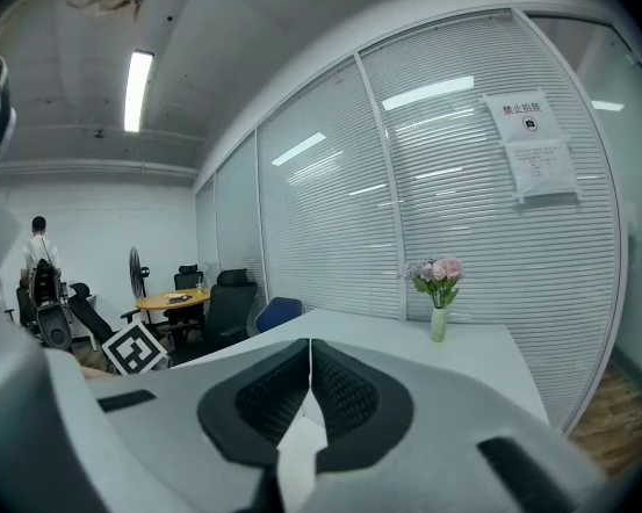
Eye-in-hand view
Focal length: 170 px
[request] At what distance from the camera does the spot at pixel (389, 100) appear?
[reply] 72.7 cm
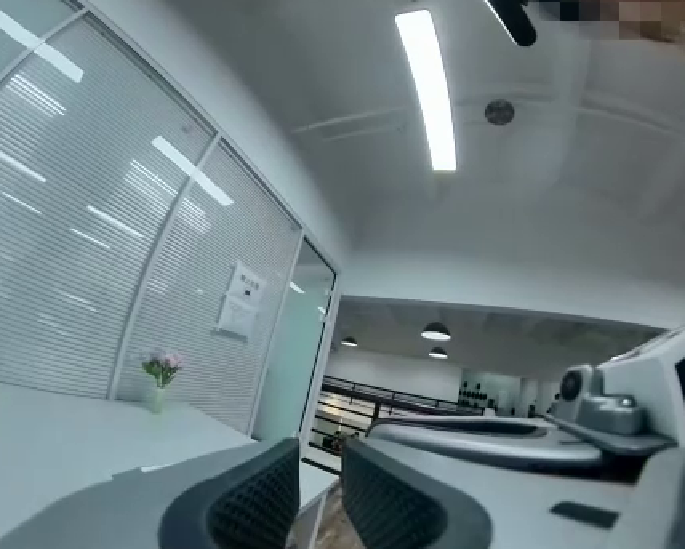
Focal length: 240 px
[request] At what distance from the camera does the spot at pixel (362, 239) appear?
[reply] 342.9 cm
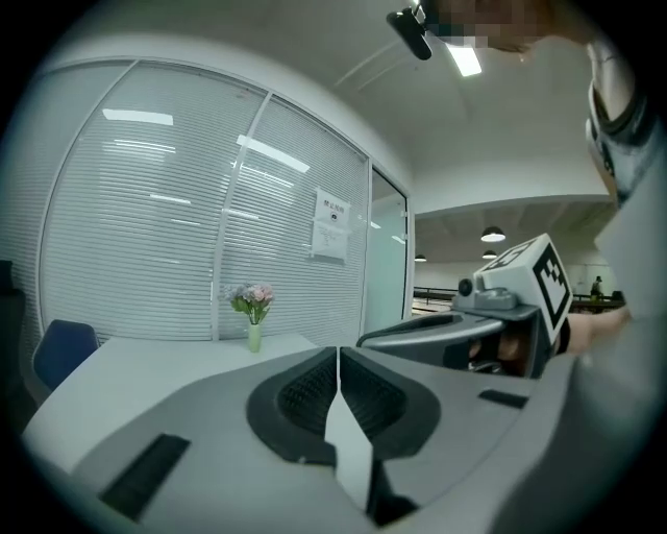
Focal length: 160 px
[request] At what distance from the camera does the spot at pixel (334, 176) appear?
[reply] 115.5 cm
